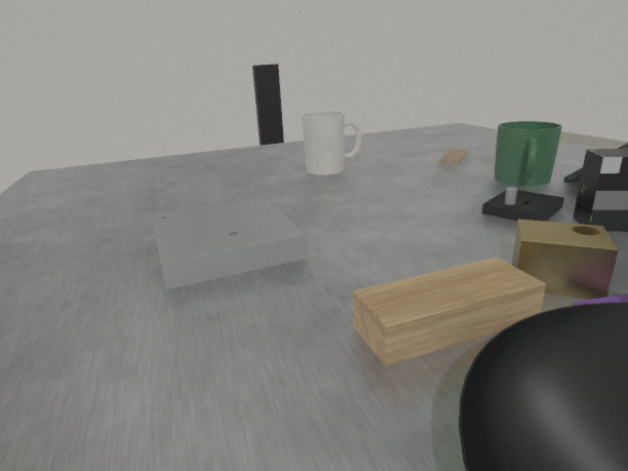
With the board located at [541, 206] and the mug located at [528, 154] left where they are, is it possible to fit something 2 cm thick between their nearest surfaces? Yes
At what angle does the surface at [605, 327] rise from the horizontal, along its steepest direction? Approximately 55°
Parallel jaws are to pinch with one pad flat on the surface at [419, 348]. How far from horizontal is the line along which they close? Approximately 0°
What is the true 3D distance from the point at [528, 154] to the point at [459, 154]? Approximately 23 cm
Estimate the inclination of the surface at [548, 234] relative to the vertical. Approximately 90°
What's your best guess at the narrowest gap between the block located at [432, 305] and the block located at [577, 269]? Approximately 2 cm
